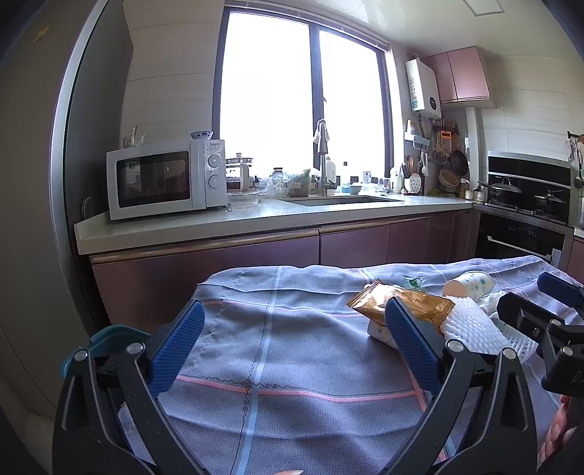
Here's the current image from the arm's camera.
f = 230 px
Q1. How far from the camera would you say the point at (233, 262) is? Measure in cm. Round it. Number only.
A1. 61

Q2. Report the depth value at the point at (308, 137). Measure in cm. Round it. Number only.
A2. 138

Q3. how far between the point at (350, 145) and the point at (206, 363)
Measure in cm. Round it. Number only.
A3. 166

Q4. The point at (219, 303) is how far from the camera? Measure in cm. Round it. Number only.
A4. 31

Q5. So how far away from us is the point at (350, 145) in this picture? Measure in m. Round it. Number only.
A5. 1.55

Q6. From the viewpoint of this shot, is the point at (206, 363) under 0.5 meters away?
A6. Yes.

